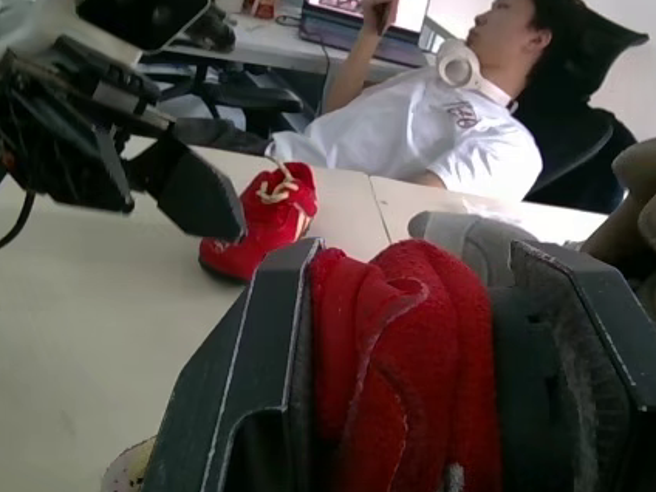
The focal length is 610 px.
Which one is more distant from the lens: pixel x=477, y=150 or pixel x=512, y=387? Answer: That would be pixel x=477, y=150.
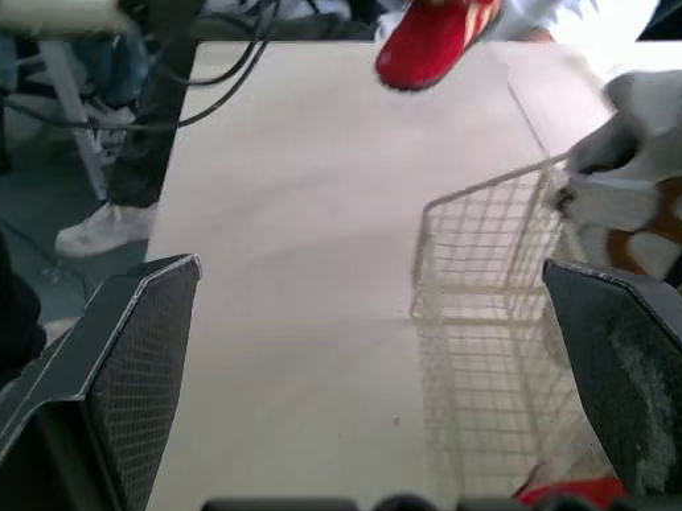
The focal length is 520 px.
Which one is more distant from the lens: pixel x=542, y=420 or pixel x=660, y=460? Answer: That would be pixel x=542, y=420.
